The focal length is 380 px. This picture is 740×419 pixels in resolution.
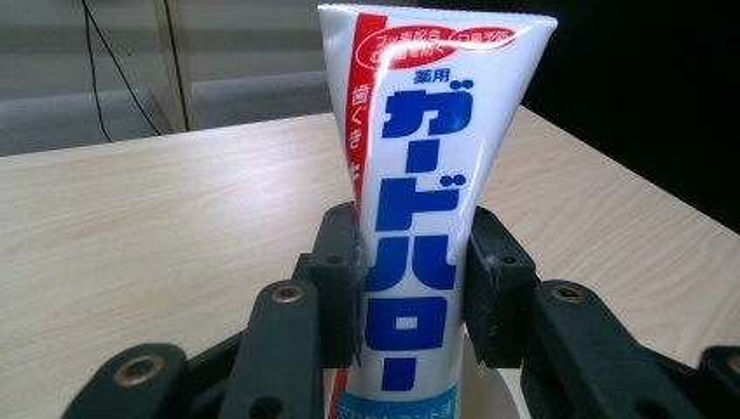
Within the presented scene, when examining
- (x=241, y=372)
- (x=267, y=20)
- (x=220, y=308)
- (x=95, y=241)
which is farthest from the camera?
(x=267, y=20)

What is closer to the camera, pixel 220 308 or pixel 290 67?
pixel 220 308

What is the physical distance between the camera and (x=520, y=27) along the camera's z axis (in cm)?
7.8

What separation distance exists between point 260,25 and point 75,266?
1.33 m

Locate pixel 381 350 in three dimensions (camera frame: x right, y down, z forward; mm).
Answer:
(3, 32, 87)

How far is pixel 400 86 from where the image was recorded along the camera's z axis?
0.262 feet

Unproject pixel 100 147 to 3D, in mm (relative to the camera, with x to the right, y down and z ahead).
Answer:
(-230, -53, 320)

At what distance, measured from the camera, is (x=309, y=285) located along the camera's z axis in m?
0.07

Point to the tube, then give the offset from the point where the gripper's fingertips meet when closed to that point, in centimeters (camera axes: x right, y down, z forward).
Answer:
[419, 199], offset (0.1, -1.0, -3.0)

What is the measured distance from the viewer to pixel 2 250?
23.1 centimetres

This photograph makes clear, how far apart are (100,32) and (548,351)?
1.40m

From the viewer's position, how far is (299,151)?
1.191ft

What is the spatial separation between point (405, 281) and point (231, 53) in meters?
1.48

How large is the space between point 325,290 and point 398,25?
0.06 m

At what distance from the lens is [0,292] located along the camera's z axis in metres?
0.21

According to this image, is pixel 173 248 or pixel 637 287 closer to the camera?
pixel 173 248

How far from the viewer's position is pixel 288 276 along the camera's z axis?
0.25 meters

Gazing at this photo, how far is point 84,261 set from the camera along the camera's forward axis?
235 mm
